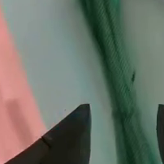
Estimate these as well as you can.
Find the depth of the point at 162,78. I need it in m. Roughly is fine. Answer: ~0.18 m
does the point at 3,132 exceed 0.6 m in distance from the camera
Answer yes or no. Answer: no
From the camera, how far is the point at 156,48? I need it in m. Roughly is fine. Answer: ~0.17 m
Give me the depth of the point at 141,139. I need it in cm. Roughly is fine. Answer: ~19 cm
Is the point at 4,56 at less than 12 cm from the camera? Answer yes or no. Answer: no
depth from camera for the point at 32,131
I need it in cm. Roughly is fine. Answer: ~22 cm
